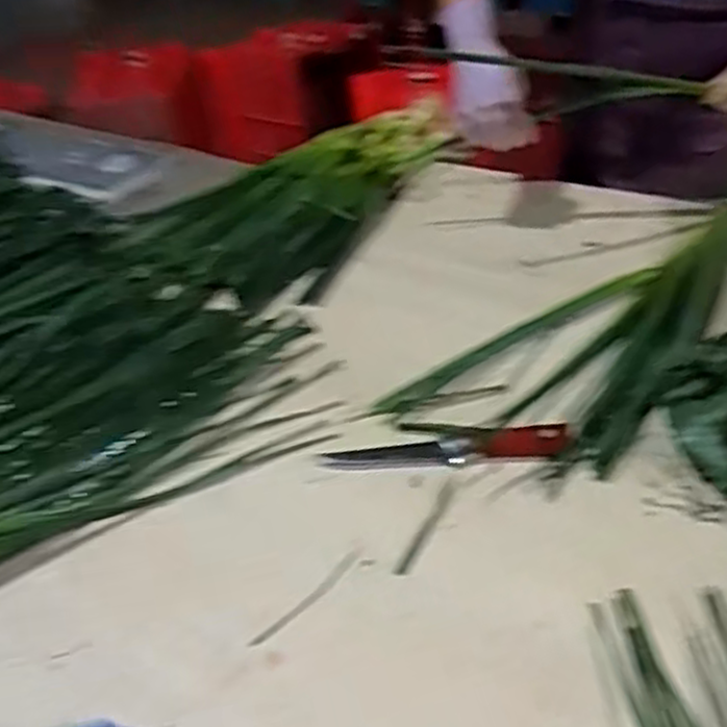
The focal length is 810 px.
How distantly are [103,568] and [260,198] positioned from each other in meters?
0.648

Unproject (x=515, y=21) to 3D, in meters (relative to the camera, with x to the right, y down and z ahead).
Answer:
(0.452, -1.023, 2.422)

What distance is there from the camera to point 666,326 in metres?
0.880

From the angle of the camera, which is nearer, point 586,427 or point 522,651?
point 522,651

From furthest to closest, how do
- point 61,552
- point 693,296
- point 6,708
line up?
point 693,296
point 61,552
point 6,708

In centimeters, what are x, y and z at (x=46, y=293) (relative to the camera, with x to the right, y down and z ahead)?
(-37.2, -8.2, 93.1)

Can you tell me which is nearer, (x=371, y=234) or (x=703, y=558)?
(x=703, y=558)

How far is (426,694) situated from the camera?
58.0cm

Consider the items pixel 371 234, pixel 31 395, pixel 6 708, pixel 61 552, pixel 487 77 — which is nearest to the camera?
pixel 6 708

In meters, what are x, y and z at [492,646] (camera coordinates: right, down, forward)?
(0.094, 0.208, 0.603)

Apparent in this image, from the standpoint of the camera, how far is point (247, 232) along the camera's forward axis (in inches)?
43.21

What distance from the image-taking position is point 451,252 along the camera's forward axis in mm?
1099

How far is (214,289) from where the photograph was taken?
1.004m

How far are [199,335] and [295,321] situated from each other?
0.375 feet

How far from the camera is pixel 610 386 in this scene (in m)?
0.806

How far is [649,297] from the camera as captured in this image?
37.02 inches

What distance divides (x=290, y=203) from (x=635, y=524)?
0.662 meters

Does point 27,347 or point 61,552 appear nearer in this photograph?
point 61,552

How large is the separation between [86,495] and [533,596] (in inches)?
15.80

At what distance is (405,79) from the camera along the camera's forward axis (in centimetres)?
281.7

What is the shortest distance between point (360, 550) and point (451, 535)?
0.077m

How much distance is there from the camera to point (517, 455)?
75.2 cm

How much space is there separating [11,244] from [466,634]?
715 millimetres
